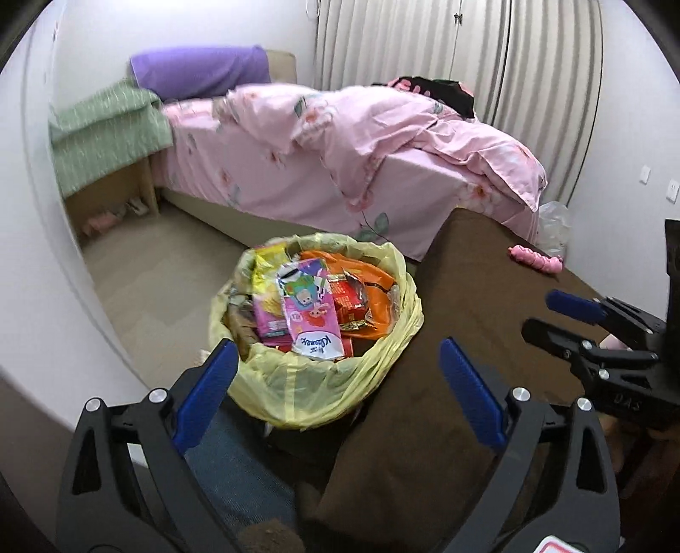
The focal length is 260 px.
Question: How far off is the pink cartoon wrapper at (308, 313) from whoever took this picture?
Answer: 27.3cm.

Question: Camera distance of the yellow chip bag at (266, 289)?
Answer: 30.2cm.

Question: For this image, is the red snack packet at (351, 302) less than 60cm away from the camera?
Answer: Yes.

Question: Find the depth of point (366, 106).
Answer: 55.6cm.

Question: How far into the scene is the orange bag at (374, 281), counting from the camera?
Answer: 32.8cm.

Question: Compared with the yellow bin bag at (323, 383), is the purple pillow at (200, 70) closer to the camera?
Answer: No.

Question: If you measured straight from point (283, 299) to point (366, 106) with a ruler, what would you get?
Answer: 54.1cm.

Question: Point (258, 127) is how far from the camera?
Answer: 67.3cm.

